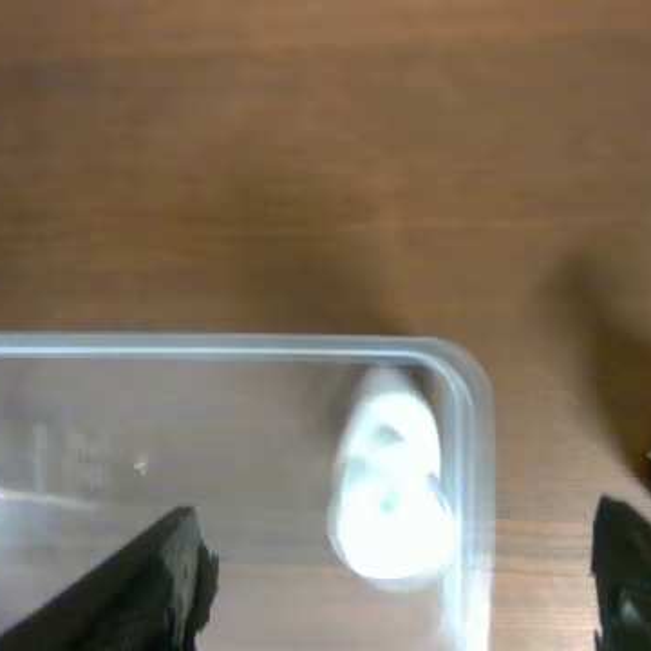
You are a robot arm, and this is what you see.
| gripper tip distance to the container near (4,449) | 29 centimeters |
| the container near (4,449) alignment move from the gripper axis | left by 20 centimeters and down by 12 centimeters |
